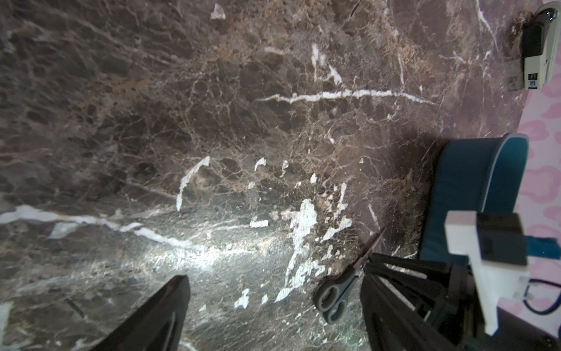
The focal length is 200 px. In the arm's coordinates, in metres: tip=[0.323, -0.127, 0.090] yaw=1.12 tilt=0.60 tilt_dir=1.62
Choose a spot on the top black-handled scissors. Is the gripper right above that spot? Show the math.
Top black-handled scissors: pixel (332, 294)
Spot straight below the gripper: (226, 224)
Error right in the picture ≈ 0.122 m
Error up in the picture ≈ -0.110 m
Picture right, in the arm's axes = (cos(yaw), sin(yaw)) = (cos(1.12), sin(1.12)) = (0.436, 0.900)
Picture up, in the arm's axes = (-sin(yaw), cos(yaw)) = (-0.900, 0.436)
Move = error right * picture right + error up * picture up = 0.122 * (0.436, 0.900) + (-0.110) * (-0.900, 0.436) = (0.152, 0.062) m
Target = tip + move = (0.323, -0.127) + (0.152, 0.062) = (0.475, -0.065) m
Length of the move = sqrt(0.152^2 + 0.062^2) = 0.164 m
Lined up (within 0.02 m)? 0.164 >= 0.02, so no
